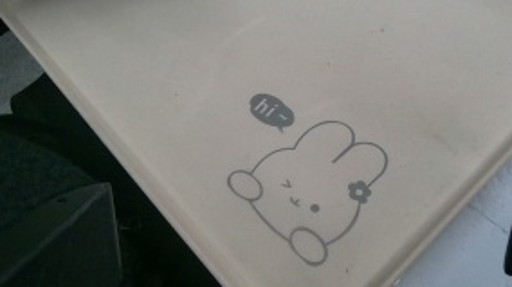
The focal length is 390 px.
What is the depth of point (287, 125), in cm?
22.4
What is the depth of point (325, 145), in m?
0.213
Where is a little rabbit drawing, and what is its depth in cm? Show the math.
Pixel: (309, 192)
Edges: (268, 227), (354, 141)
Size in pixels = √((354 - 268)² + (227 - 141)²) = 122 px
True size ≈ 6.5 cm
Distance = focal length · true size / size in pixels = 390 · 6.5 / 122 = 20.8 cm
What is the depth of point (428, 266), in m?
0.174
